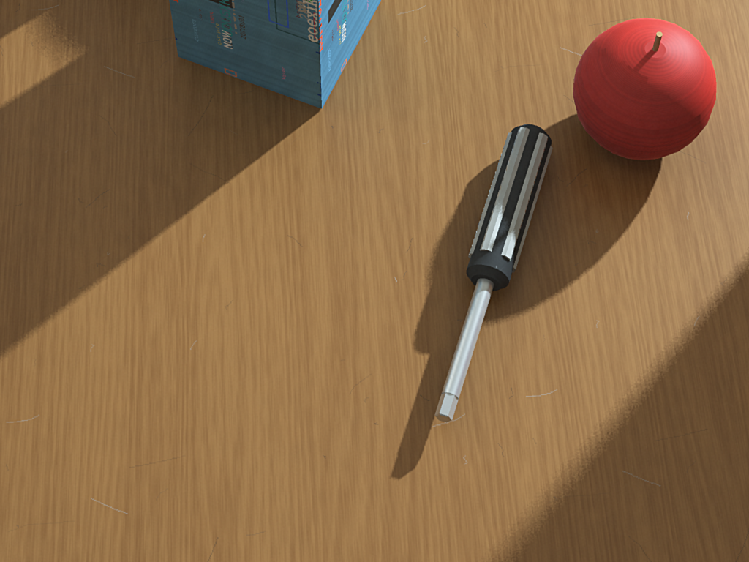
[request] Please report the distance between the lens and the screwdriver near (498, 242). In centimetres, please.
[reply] Around 64.6 cm
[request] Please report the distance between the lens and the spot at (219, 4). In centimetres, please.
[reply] Around 66.6 cm
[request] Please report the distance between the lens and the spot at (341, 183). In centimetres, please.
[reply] Around 68.2 cm
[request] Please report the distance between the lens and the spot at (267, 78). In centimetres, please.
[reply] Around 69.8 cm
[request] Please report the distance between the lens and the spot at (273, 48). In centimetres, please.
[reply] Around 67.7 cm
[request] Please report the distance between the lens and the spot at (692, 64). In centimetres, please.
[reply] Around 65.0 cm
